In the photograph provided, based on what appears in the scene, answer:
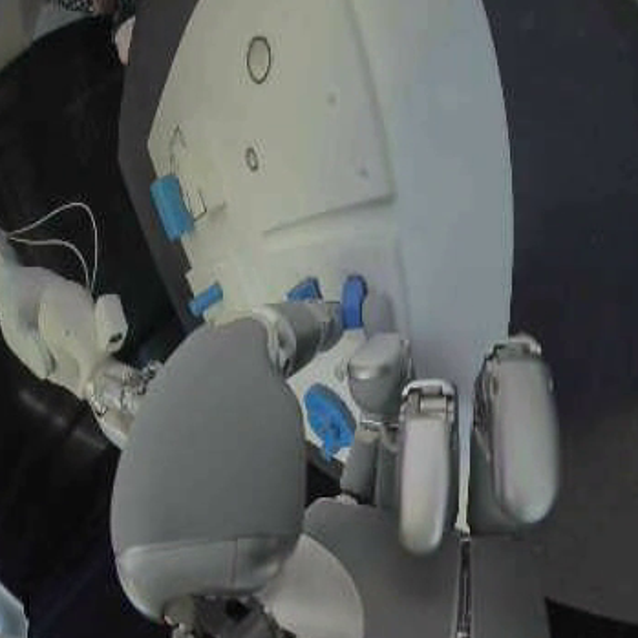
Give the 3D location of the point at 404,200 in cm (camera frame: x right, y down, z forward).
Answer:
(3.8, -4.4, 10.4)

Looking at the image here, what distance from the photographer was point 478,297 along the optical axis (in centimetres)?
9.6

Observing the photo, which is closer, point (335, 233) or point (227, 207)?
point (335, 233)

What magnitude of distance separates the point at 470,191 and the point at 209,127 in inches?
7.37

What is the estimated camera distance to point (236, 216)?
20.2 cm

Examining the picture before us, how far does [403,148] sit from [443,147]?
0.017m

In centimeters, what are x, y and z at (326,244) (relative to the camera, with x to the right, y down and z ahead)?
(0.4, -3.5, 14.3)

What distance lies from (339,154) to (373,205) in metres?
0.026

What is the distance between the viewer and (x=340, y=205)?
12.1cm

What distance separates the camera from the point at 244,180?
0.165m

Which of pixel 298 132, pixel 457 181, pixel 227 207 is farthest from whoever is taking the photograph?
pixel 227 207

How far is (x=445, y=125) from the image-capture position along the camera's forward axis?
7.9 centimetres

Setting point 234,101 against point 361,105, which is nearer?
point 361,105

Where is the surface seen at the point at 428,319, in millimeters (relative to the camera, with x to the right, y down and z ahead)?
(56, -1, 119)

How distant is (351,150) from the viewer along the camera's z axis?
0.104 metres

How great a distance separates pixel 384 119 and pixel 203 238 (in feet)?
0.779

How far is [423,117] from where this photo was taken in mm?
83

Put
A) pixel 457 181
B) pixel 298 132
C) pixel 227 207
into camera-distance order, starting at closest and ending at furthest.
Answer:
pixel 457 181 → pixel 298 132 → pixel 227 207

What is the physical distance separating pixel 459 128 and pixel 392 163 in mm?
32

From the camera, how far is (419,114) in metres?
0.083

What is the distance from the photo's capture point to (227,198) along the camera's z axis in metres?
0.199

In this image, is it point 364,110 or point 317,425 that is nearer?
point 364,110
